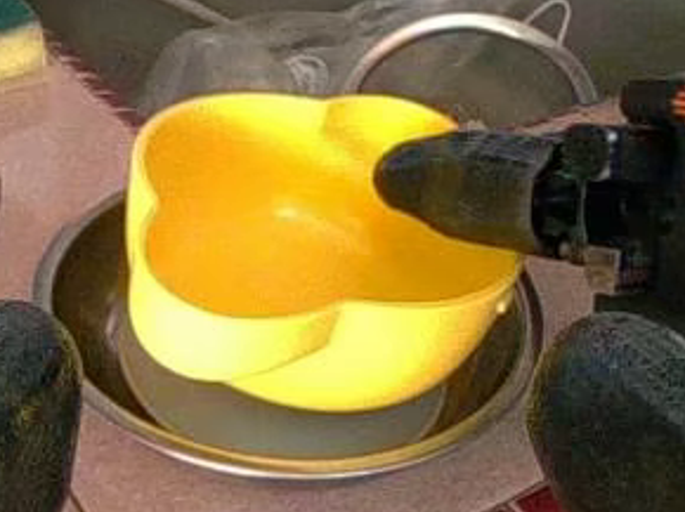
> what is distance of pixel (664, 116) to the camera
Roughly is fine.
22 centimeters
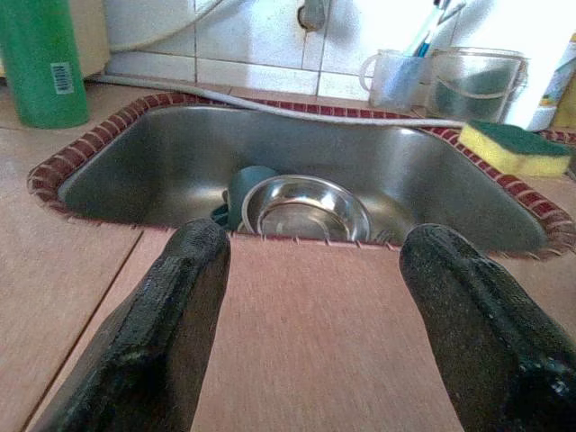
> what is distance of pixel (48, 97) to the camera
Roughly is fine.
31 centimeters
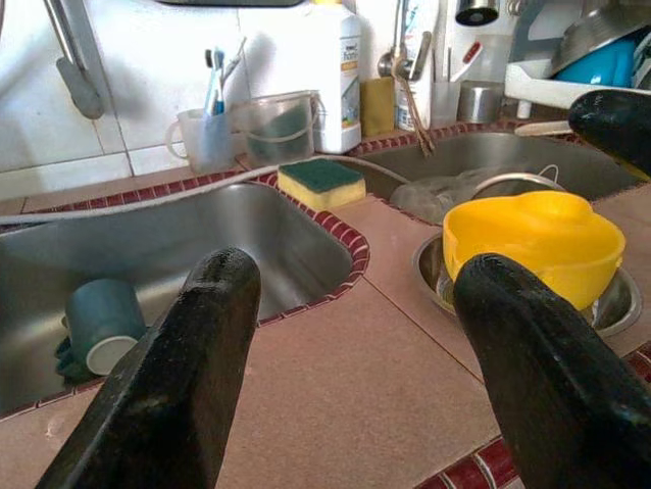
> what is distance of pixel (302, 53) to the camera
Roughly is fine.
58 centimeters
